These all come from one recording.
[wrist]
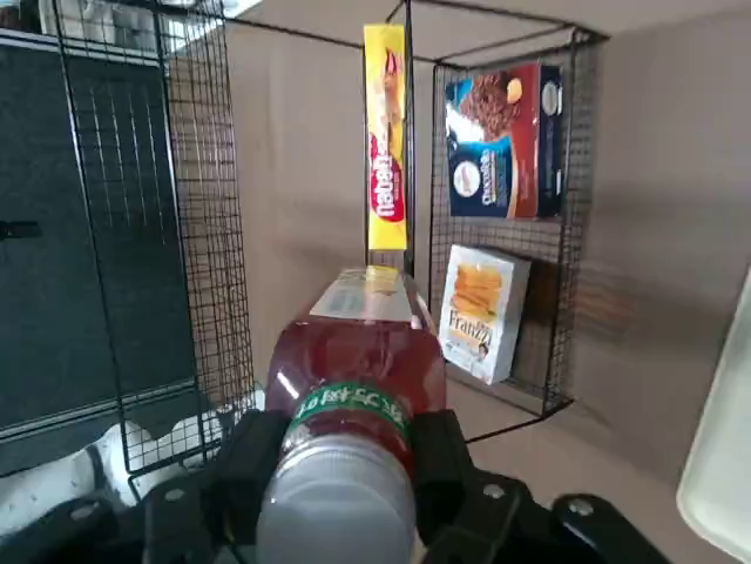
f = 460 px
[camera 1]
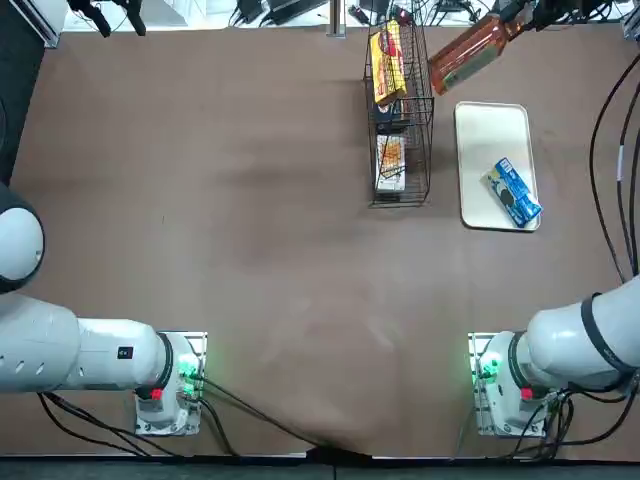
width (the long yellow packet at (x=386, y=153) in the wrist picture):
33 mm.
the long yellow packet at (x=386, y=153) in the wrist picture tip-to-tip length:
194 mm.
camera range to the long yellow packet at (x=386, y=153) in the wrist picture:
404 mm.
